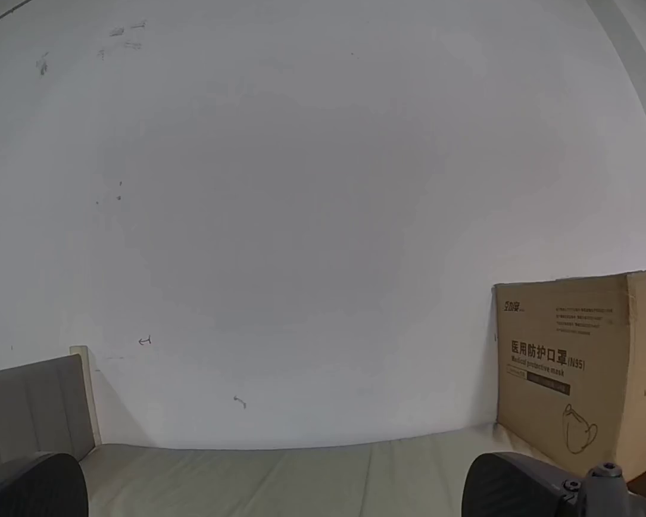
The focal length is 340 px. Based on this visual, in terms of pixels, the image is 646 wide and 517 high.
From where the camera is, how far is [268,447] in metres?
1.024

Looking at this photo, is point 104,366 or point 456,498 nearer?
point 456,498

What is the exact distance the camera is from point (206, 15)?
1240mm

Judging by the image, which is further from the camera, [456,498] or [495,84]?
[495,84]

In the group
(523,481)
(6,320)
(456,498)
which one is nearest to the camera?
(523,481)

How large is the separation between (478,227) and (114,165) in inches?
54.93

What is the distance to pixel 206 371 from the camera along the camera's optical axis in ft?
3.456

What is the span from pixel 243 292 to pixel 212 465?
57.4 cm

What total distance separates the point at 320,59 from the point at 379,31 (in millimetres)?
310

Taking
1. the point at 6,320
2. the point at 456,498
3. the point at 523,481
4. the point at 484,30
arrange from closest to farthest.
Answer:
the point at 523,481, the point at 456,498, the point at 6,320, the point at 484,30

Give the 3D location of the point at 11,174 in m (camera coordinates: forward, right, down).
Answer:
(1.093, -1.429, -0.444)

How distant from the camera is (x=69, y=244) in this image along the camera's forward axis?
42.40 inches

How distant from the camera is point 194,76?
119.2 cm

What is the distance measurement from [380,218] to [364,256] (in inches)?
5.58

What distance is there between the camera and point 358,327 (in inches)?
43.19

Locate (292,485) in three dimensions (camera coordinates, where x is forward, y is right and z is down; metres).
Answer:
(0.756, -0.063, 0.598)

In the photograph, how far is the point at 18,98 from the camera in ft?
3.749

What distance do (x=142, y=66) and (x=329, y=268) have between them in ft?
3.910

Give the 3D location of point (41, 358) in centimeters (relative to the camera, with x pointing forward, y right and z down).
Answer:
(100.7, -114.2, 39.2)

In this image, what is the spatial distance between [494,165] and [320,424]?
3.751ft

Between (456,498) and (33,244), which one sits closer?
(456,498)

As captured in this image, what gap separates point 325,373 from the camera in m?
1.072

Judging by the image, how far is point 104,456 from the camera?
845 millimetres
